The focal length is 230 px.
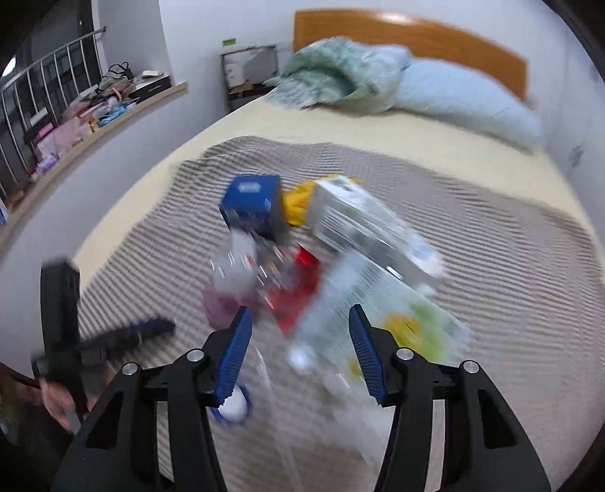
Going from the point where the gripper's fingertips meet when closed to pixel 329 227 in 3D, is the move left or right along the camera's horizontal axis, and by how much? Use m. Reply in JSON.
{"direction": "right", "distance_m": 0.029}

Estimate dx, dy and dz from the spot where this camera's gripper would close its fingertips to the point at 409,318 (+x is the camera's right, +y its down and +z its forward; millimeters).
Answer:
(110, 33, 84)

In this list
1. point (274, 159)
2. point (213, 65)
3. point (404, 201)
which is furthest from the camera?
point (213, 65)

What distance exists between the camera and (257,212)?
0.246 m

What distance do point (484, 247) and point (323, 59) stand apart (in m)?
0.834

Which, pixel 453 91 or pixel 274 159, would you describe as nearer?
pixel 274 159

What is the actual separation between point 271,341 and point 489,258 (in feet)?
1.354

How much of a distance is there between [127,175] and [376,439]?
1.491 m

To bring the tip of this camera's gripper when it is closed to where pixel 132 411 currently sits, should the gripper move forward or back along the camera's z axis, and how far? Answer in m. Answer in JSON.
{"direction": "back", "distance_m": 0.083}

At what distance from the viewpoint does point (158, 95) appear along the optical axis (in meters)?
0.957

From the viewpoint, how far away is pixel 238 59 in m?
1.192

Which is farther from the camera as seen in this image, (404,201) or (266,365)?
(404,201)

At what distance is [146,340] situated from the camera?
25.1 centimetres

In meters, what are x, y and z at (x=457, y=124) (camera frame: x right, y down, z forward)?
(0.697, -0.562, 0.752)

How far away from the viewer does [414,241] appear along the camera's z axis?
0.954ft

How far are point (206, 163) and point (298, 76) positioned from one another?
631 mm

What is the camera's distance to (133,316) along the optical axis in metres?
0.293

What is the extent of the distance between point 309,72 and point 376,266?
90.8 cm

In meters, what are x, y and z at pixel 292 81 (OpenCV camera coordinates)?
(-0.040, -0.724, 0.814)

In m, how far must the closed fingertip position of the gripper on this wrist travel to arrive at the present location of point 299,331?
0.150

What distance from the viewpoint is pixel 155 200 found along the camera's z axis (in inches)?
19.24

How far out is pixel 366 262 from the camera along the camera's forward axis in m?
0.228

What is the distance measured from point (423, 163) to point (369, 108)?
15.20 inches

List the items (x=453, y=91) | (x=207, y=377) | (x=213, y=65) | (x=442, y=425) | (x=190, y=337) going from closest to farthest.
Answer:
(x=207, y=377) → (x=442, y=425) → (x=190, y=337) → (x=453, y=91) → (x=213, y=65)

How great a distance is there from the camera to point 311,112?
2.639ft

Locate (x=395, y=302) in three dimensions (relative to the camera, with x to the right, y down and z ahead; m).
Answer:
(0.095, 0.053, 0.219)

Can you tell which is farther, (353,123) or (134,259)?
(353,123)
